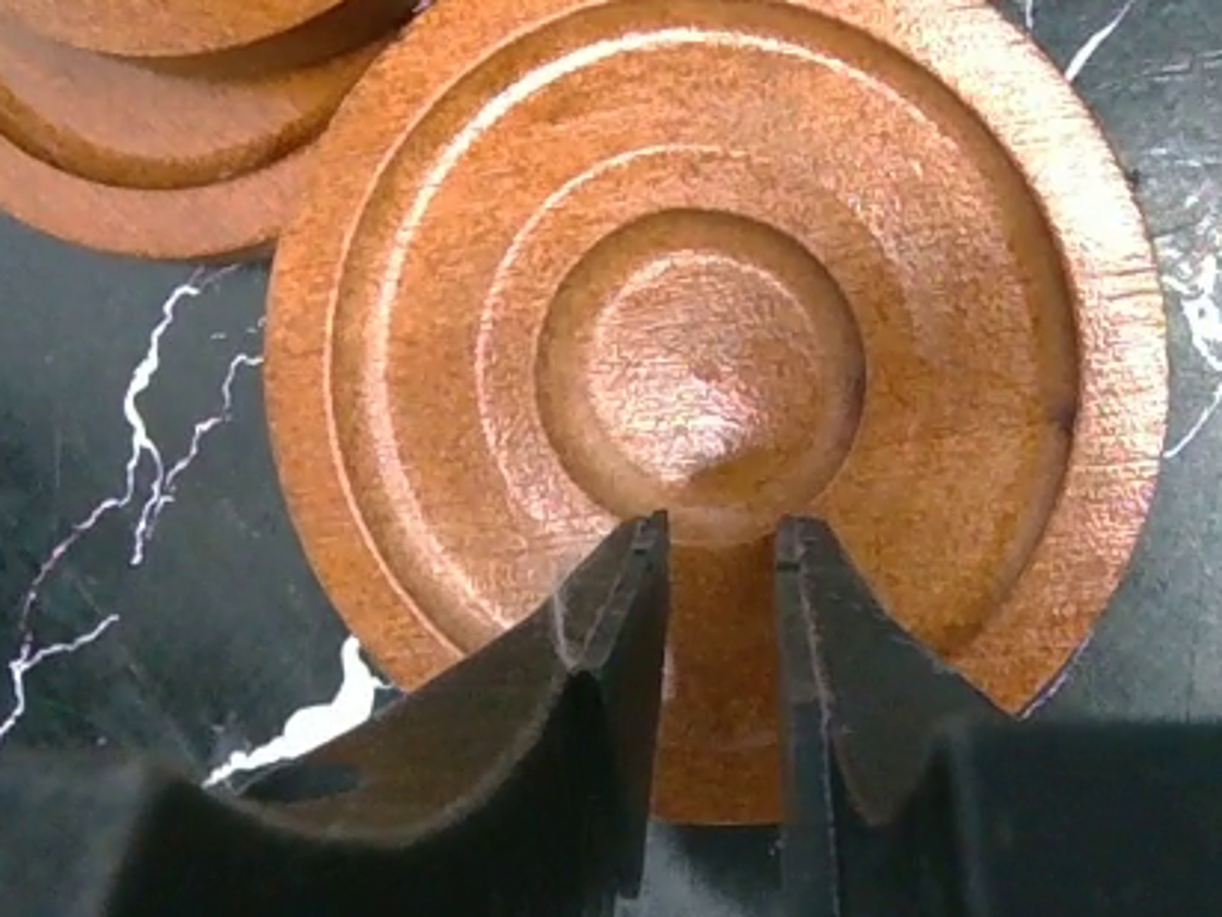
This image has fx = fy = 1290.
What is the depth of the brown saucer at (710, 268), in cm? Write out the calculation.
True size ~ 10.8 cm
Opposite edges: (317, 149), (1124, 557)
Size in pixels = sqrt((1124 - 317)**2 + (557 - 149)**2) = 904 px
Depth = focal length * true size / size in pixels = 1290 * 10.8 / 904 = 15.4 cm
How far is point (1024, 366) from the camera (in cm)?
15.0
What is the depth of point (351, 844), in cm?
4.4
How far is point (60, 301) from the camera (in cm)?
19.2
